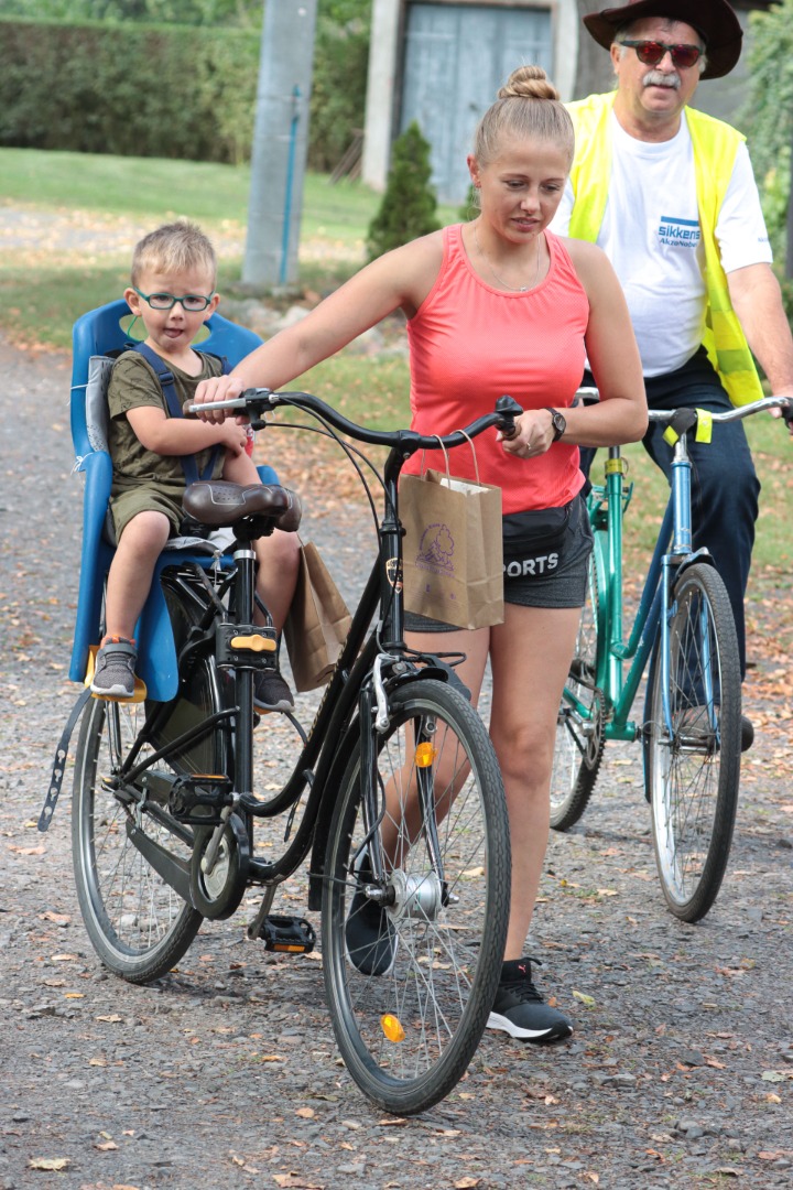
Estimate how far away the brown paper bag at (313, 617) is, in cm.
770.3
